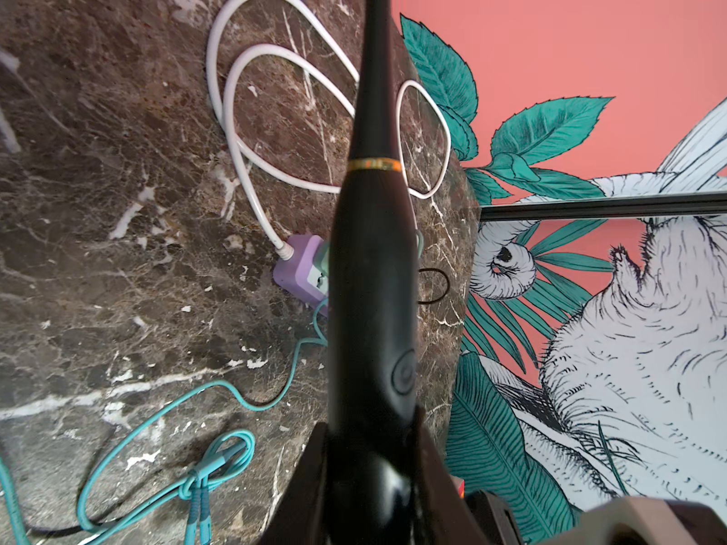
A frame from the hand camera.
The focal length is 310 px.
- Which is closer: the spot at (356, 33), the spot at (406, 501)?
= spot at (406, 501)
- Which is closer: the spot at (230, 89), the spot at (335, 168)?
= spot at (230, 89)
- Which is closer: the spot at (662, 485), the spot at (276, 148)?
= spot at (276, 148)
